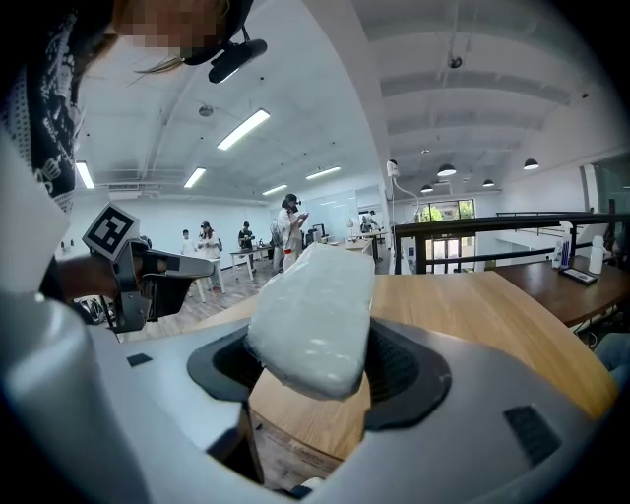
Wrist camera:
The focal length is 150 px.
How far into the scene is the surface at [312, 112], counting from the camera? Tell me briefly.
The surface at [312, 112] appears at a camera distance of 267.6 centimeters.
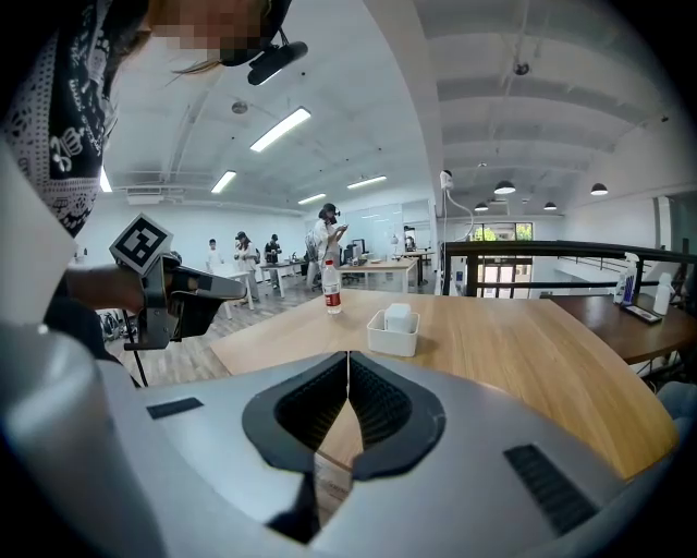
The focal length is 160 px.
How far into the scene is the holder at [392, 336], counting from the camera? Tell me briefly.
The holder at [392, 336] appears at a camera distance of 37.5 centimeters.
